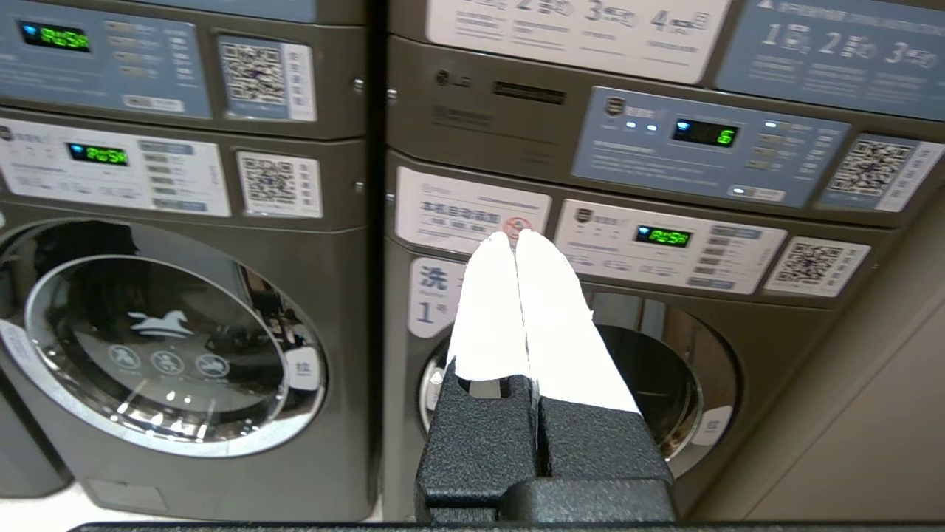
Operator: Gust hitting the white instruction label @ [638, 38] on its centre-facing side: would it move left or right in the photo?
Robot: Right
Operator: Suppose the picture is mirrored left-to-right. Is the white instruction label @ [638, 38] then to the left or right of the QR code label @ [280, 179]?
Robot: Left
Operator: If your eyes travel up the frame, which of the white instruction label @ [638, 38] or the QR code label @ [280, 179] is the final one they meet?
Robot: The white instruction label
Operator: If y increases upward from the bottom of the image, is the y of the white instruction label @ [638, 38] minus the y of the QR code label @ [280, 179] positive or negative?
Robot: Positive
